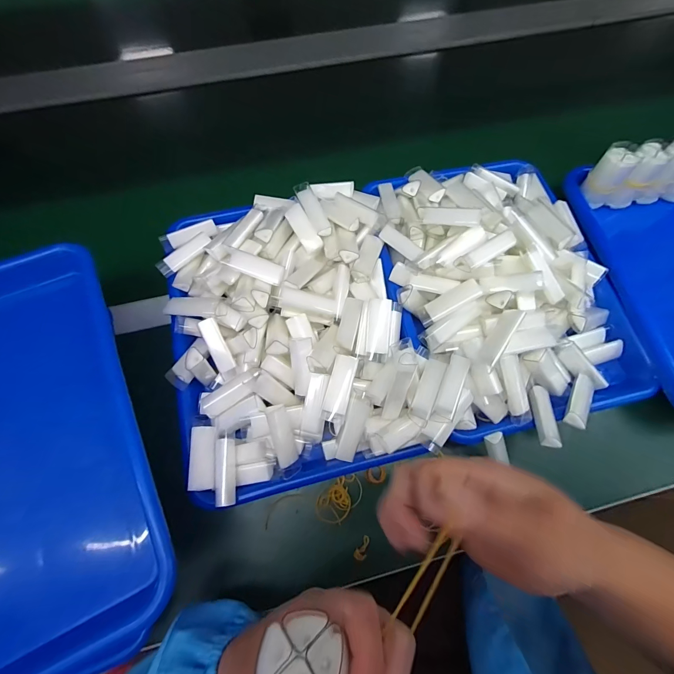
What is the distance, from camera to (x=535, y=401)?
0.324 metres

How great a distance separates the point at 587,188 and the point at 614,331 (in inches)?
7.50

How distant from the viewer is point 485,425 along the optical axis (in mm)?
330

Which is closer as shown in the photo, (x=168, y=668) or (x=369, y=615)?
(x=369, y=615)

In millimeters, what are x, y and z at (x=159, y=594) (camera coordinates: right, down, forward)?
(-116, 168, 221)

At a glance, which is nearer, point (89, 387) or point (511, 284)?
point (89, 387)

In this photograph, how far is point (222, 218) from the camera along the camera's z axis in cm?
41.4

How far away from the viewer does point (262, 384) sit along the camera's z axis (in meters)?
0.326

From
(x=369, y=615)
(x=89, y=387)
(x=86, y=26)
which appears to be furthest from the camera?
(x=86, y=26)

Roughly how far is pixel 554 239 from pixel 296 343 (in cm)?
29.4

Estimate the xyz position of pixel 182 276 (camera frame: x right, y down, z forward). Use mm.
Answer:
(-173, -67, 379)

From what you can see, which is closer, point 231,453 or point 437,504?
point 437,504

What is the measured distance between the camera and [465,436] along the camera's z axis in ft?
1.052

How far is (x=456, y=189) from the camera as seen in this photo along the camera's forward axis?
15.81 inches

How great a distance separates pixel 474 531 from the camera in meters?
0.170

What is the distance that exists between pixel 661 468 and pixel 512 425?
182 mm

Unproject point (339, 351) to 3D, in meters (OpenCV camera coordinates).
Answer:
(0.003, 0.014, 0.339)

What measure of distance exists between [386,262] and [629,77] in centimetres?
194.3

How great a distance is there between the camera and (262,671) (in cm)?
14.4

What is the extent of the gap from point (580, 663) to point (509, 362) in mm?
251

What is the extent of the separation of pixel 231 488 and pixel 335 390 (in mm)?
126

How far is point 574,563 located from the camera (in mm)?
169

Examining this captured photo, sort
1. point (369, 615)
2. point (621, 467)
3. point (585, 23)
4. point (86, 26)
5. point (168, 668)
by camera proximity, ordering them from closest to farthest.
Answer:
point (369, 615)
point (168, 668)
point (621, 467)
point (585, 23)
point (86, 26)
